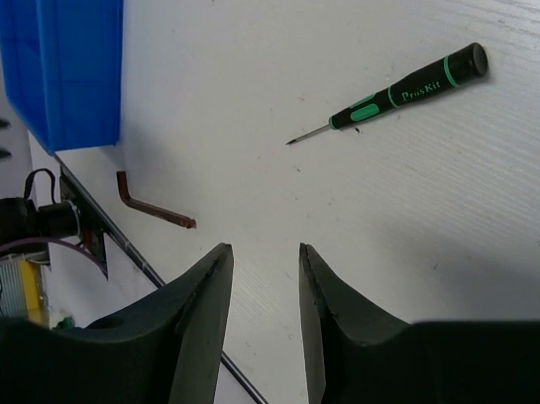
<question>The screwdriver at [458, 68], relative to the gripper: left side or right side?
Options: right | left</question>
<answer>right</answer>
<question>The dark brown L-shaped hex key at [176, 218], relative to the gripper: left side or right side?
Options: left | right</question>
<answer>left</answer>
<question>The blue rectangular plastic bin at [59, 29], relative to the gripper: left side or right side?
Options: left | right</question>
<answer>left</answer>
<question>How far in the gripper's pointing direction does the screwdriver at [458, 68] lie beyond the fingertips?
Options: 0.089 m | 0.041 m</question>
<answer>0.089 m</answer>
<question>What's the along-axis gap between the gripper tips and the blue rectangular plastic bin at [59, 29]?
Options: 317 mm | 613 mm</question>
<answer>317 mm</answer>
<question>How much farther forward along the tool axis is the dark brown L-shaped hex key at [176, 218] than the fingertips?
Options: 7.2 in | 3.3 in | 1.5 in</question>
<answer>7.2 in</answer>
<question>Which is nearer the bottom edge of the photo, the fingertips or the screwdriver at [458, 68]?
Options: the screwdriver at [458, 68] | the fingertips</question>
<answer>the fingertips</answer>
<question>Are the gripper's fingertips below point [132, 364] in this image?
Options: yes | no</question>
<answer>no</answer>
